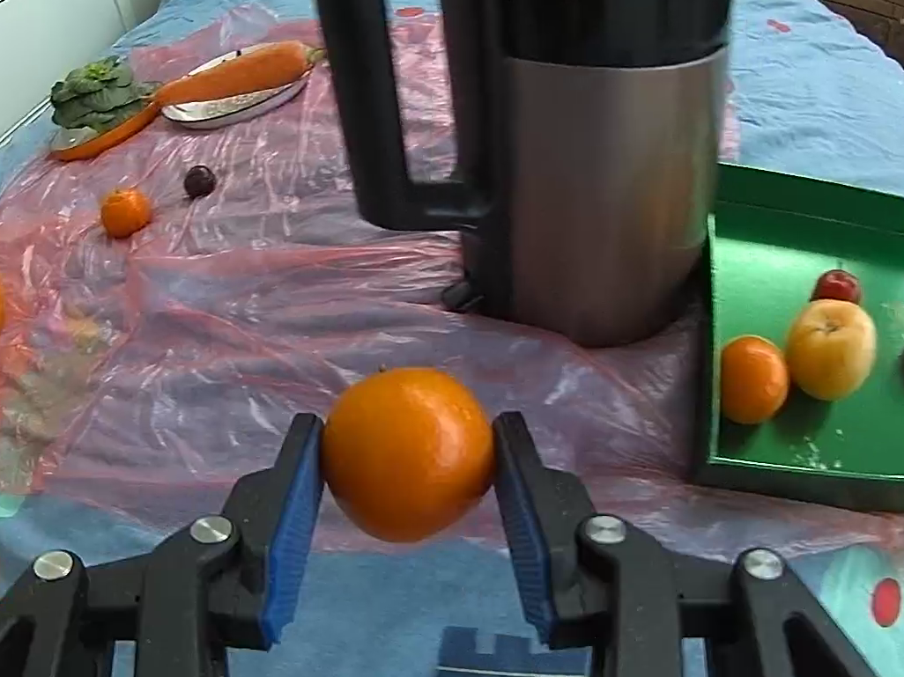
If the smoother round orange at 410,452 were picked up and set down at the tall black-and-steel electric kettle at 562,83, it would have traveled across the image to the right.
the on-screen vertical direction for getting the tall black-and-steel electric kettle at 562,83 to the smoother round orange at 410,452 is down
the tall black-and-steel electric kettle at 562,83 is the destination; in depth from the camera, the smoother round orange at 410,452 goes farther
